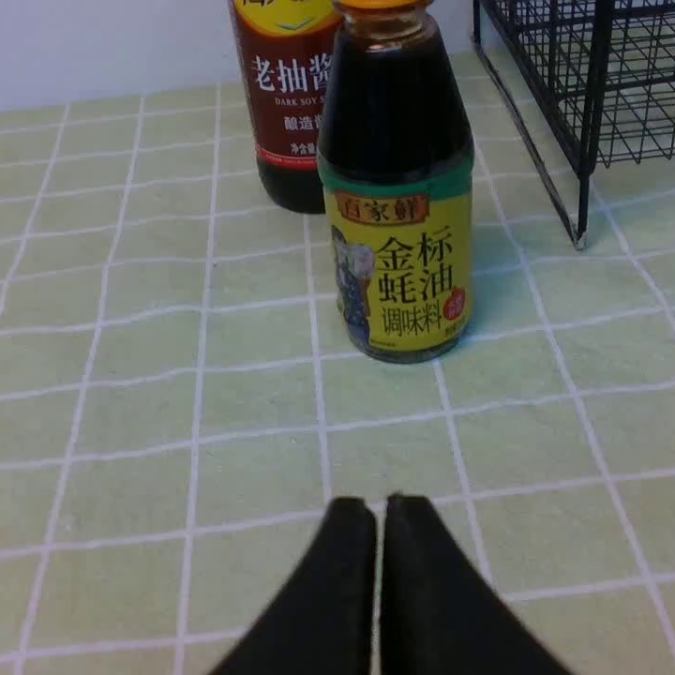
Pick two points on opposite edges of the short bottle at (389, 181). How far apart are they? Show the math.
Physical size ≈ 5.3 cm
Endpoints: (322, 181), (472, 181)
Size in the image = 472 − 322 = 150 px
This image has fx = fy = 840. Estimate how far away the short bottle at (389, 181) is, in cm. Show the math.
Distance = focal length × physical size / size in the image = 840 × 5.3 / 150 = 29.7 cm
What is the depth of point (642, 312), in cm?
34.6
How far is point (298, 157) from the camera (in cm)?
40.3
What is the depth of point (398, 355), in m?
0.333
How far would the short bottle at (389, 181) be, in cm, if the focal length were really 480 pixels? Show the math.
Distance = focal length × physical size / size in the image = 480 × 5.3 / 150 = 17.0 cm
